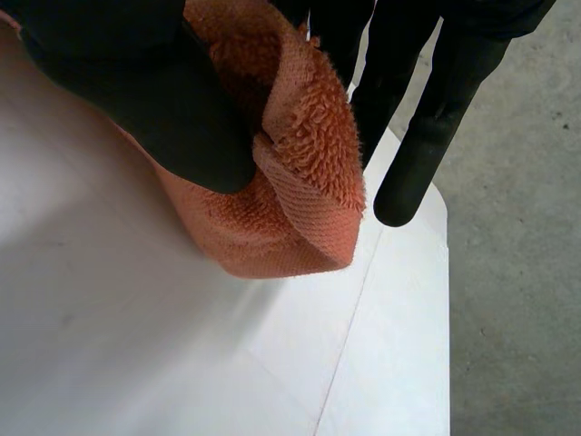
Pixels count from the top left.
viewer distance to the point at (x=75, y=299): 15.1 centimetres
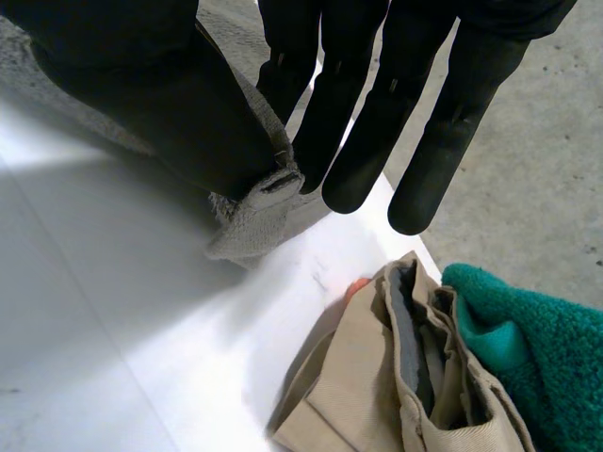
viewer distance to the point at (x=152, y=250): 17.0 centimetres
